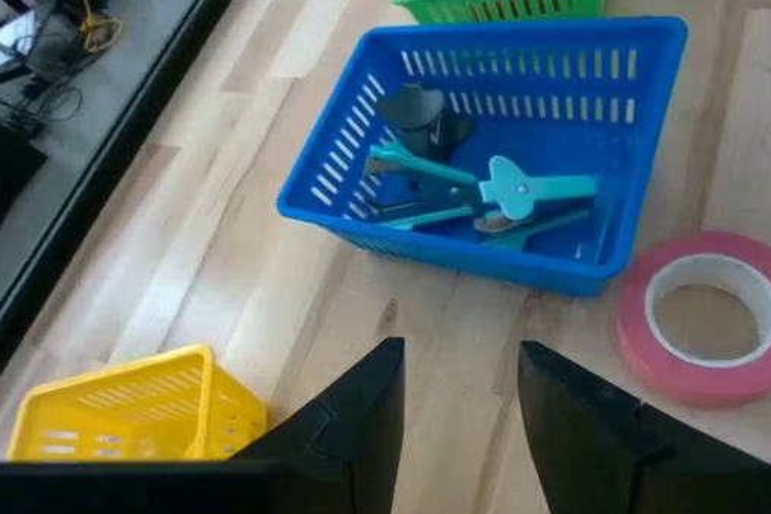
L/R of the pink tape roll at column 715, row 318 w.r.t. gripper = right
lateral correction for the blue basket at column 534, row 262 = right
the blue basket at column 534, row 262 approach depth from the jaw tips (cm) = 7
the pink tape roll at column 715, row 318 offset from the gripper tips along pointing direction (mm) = 81
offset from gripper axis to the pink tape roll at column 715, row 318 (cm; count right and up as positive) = 11, -3
